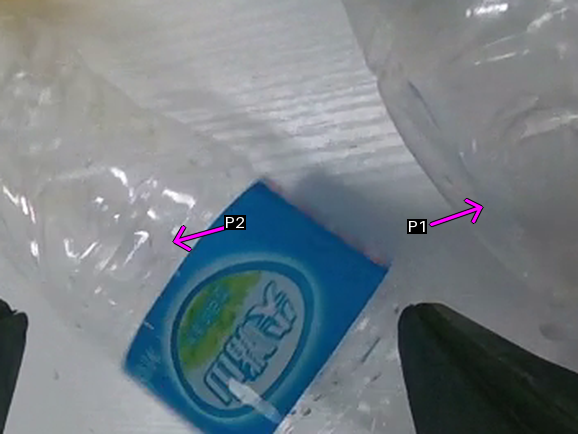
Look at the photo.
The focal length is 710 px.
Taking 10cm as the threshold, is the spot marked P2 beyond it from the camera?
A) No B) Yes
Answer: B
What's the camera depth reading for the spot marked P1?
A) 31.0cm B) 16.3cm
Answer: B
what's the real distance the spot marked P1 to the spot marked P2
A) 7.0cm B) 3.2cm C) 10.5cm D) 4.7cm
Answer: A
